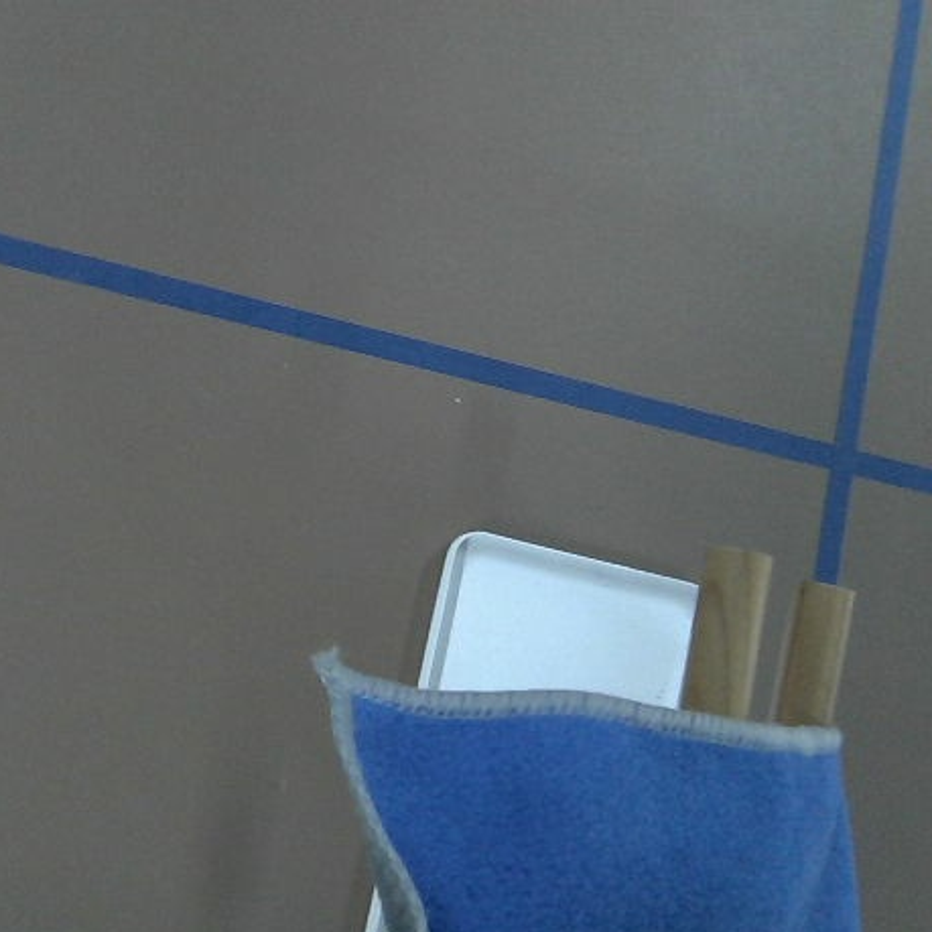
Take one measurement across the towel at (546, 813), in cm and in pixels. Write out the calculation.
Real size ~ 10.2 cm
Opposite edges: (360, 813), (847, 813)
Apparent size = 847 - 360 = 487 px
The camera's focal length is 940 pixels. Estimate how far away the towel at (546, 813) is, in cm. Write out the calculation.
Distance from the camera = focal length * real size / apparent size = 940 * 10.2 / 487 = 19.7 cm
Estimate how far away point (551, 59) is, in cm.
36.0
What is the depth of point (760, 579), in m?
0.218
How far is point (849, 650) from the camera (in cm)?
37.0
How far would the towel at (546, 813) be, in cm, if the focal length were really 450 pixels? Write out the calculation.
Distance from the camera = focal length * real size / apparent size = 450 * 10.2 / 487 = 9.4 cm
